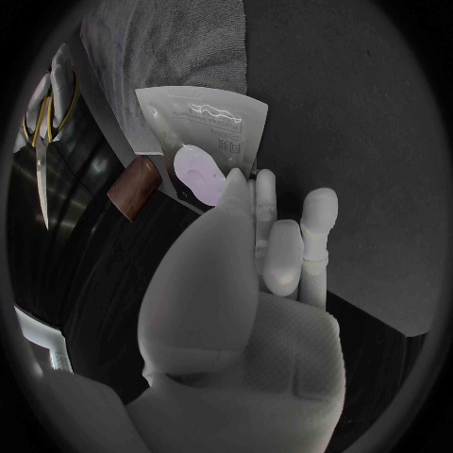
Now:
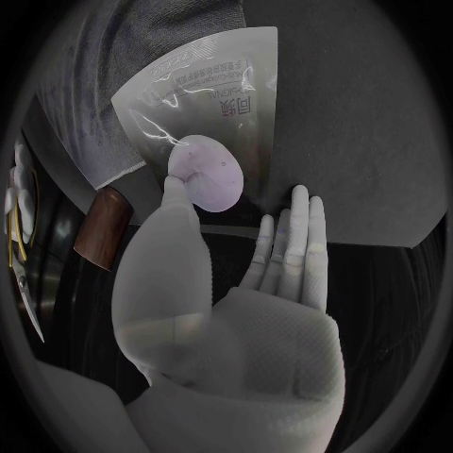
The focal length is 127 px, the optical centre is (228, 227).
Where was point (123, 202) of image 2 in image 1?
[154, 172]
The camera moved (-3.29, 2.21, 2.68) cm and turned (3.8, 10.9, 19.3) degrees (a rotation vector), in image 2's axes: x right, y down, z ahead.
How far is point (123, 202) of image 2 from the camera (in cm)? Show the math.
Same point in image 1: (154, 172)
Lens distortion: too large to triangulate
Estimated depth: about 19.3 cm
